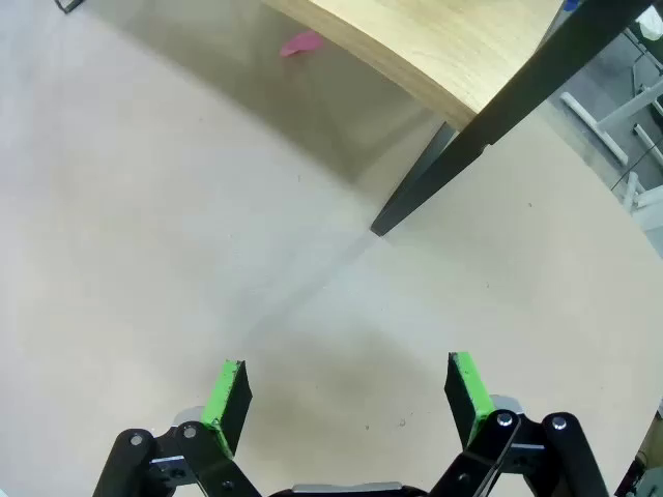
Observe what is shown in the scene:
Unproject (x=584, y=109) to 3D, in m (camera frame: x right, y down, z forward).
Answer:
(1.164, -0.684, 1.342)

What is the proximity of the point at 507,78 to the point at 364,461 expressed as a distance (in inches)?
10.04

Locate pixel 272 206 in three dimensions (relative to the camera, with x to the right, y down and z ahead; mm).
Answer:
(-42, -37, 264)

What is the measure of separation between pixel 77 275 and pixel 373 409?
9.56 inches

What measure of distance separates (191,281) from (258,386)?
8.7 centimetres

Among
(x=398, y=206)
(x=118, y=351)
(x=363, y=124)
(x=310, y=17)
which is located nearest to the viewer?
(x=310, y=17)

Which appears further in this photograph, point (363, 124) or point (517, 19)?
point (363, 124)

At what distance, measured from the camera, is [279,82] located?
28.0 cm

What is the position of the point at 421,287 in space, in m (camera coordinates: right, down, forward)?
(0.066, 0.022, 0.270)

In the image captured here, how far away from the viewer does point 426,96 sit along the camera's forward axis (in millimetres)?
121

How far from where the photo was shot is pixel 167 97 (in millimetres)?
266

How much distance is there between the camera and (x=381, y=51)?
11.4cm

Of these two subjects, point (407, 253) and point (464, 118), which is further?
point (407, 253)

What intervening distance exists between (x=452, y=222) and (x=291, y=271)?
129mm

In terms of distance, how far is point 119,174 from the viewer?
253mm

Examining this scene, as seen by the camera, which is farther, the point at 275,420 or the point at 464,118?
the point at 275,420

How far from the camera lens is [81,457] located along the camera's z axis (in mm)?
216

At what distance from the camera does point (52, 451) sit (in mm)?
212

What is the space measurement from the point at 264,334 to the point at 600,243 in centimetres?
32.1

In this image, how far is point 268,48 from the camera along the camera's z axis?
285mm

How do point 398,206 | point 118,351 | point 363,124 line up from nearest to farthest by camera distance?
point 398,206, point 118,351, point 363,124

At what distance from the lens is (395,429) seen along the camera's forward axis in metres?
0.252

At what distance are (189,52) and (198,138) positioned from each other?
0.091 metres
